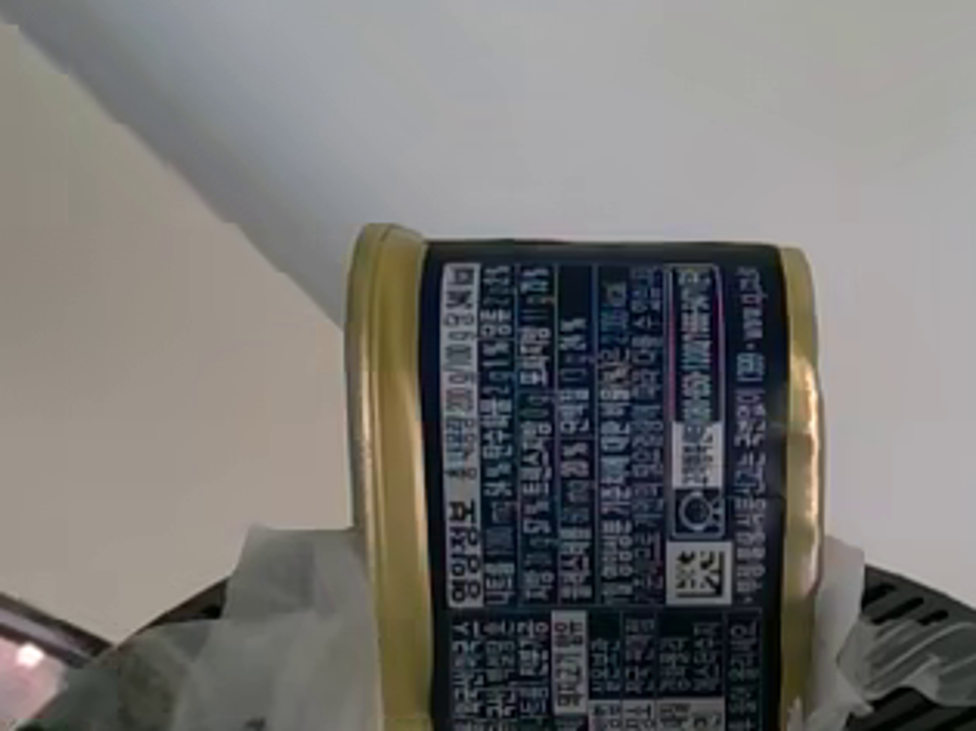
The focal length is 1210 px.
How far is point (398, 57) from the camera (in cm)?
53.2
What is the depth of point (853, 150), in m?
0.551
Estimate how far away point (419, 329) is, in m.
0.112
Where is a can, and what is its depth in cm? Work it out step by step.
Pixel: (584, 422)
Edges: (380, 632), (811, 613)
Apparent size = √((811 - 380)² + (632 - 613)²) = 431 px
Real size ≈ 4.1 cm
Distance = focal length · real size / apparent size = 1210 · 4.1 / 431 = 11.5 cm
